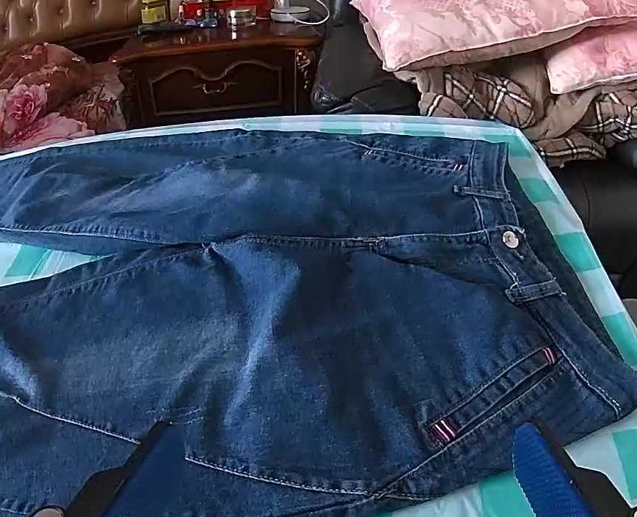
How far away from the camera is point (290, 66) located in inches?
45.96

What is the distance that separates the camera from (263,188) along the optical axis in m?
0.450

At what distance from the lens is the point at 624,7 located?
598 millimetres

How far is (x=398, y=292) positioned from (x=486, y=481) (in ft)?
0.539

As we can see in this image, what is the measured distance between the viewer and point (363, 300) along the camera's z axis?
35.4 cm

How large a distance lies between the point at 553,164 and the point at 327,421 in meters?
0.763

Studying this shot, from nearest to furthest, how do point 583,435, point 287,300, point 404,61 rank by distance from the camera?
point 583,435
point 287,300
point 404,61

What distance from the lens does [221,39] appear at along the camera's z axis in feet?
3.705

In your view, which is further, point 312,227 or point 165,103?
point 165,103

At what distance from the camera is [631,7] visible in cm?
59.4

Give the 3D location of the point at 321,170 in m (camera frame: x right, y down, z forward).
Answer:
(0.002, -0.099, 0.504)

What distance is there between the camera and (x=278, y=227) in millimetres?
404

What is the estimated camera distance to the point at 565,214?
0.454 metres

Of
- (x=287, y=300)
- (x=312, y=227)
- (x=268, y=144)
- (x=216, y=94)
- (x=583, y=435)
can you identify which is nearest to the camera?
(x=583, y=435)

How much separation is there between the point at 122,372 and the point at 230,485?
0.130 metres

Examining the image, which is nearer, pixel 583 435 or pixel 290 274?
pixel 583 435

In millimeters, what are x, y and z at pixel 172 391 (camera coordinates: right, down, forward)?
(-108, 94, 307)

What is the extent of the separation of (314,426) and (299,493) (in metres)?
0.046

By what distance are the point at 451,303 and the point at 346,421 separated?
132 millimetres

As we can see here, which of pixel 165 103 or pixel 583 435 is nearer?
pixel 583 435

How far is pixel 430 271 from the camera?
0.370 metres

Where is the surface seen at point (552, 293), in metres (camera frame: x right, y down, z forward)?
(0.200, 0.027, 0.350)

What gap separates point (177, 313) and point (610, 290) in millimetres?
393
